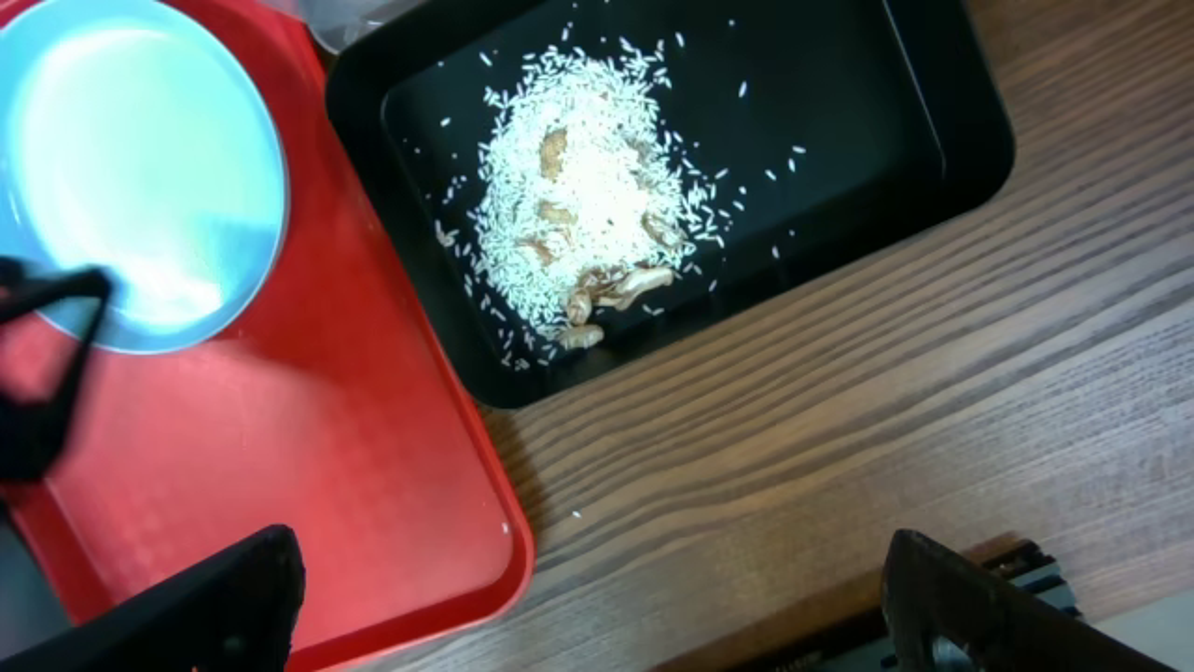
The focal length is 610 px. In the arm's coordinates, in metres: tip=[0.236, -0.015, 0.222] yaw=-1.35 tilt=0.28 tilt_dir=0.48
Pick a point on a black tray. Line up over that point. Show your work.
Black tray: pixel (864, 68)
Where the gripper would land: (625, 338)
Offset right in the image ≈ 0.113 m
Offset up in the image ≈ 0.132 m
Image right, in the arm's axes = (cos(yaw), sin(yaw)) = (cos(-1.35), sin(-1.35)) = (0.219, -0.976)
Image up, in the arm's axes = (-sin(yaw), cos(yaw)) = (0.976, 0.219)
Move = offset right × image right + offset up × image up = 0.113 × (0.219, -0.976) + 0.132 × (0.976, 0.219) = (0.154, -0.081) m
Target = tip + move = (0.236, -0.015) + (0.154, -0.081) = (0.390, -0.096) m
Length of the move = √(0.154² + (-0.081)²) = 0.174 m
Lined up already (within 0.02 m)? 0.174 ≥ 0.02, so no
